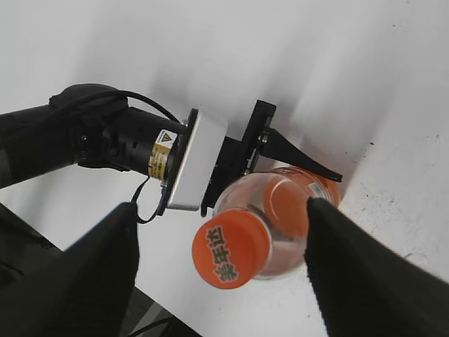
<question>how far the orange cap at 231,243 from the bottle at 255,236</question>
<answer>0.010 m</answer>
